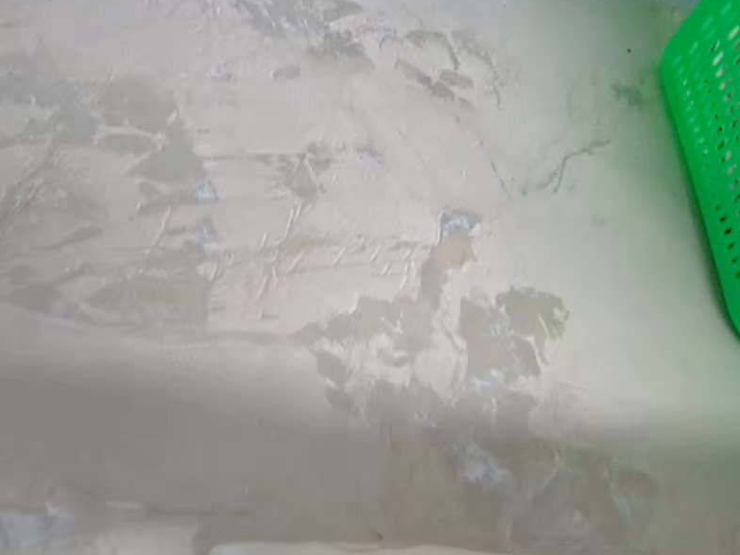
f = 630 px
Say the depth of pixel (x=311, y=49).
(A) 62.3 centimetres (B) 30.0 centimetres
(B) 30.0 centimetres
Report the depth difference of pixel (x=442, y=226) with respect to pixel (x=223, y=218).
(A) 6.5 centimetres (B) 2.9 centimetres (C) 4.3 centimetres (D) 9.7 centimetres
(C) 4.3 centimetres
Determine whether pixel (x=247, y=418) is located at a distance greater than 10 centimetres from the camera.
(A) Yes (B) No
(A) Yes
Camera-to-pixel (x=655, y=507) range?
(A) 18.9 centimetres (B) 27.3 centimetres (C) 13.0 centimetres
(B) 27.3 centimetres
